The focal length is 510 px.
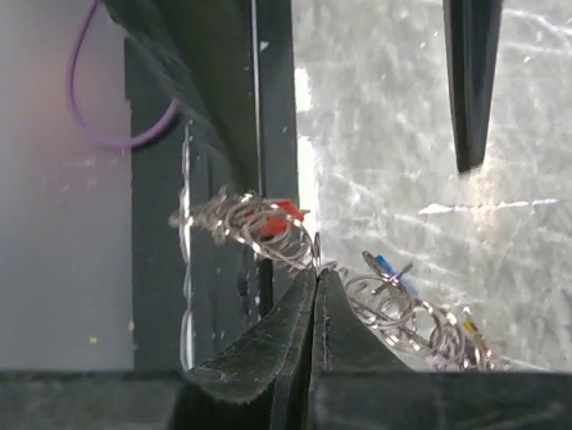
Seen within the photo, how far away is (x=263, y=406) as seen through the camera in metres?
0.05

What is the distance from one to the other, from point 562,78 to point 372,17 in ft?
0.57

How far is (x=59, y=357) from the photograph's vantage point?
47.2cm

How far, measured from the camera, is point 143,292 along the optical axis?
0.46 m

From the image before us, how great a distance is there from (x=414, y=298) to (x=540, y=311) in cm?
9.9

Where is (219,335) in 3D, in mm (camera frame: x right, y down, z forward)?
(-56, 103, 438)

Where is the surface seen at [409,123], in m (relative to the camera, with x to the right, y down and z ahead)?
(0.107, -0.079, 0.430)

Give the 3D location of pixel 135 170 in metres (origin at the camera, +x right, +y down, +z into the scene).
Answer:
(-0.139, -0.041, 0.483)

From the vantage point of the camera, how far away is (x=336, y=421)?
32 millimetres

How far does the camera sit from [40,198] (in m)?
0.51

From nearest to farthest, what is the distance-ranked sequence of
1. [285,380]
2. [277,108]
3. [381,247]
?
[285,380]
[381,247]
[277,108]

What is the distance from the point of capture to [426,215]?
414 millimetres

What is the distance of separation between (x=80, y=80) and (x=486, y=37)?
49.6 cm

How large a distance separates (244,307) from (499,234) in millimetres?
223

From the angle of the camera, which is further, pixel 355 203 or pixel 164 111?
pixel 164 111

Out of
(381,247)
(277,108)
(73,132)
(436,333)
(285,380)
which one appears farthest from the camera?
(73,132)

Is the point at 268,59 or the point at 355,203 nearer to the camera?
the point at 355,203

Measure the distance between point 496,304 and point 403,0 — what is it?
28.0 cm

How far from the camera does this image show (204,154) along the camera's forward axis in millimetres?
469

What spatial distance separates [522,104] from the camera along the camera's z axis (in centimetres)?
40.8

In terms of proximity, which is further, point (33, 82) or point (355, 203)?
point (33, 82)

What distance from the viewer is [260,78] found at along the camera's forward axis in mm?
476

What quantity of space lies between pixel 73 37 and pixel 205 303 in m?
0.30
